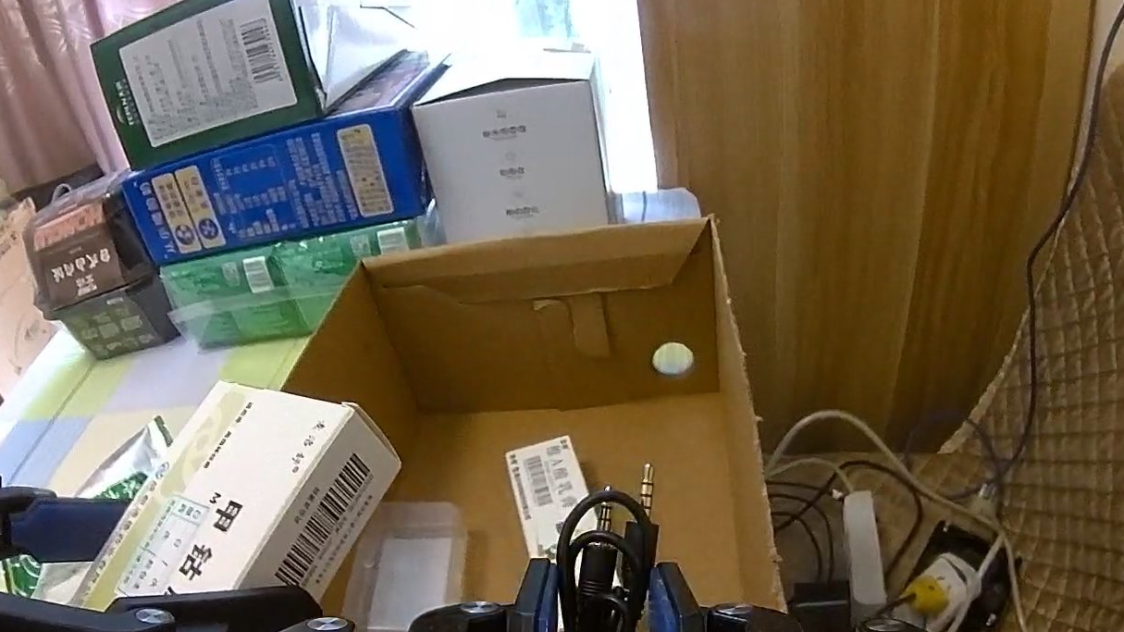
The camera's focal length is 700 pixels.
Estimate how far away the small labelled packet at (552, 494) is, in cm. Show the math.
Physical size ≈ 3.9 cm
Endpoints: (516, 504), (586, 486)
Apparent size = √((586 - 516)² + (504 - 486)²) = 72 px
Depth = focal length · physical size / apparent size = 700 · 3.9 / 72 = 37.9 cm
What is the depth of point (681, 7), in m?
0.56
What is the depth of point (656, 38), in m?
0.58
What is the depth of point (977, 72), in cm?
57.8
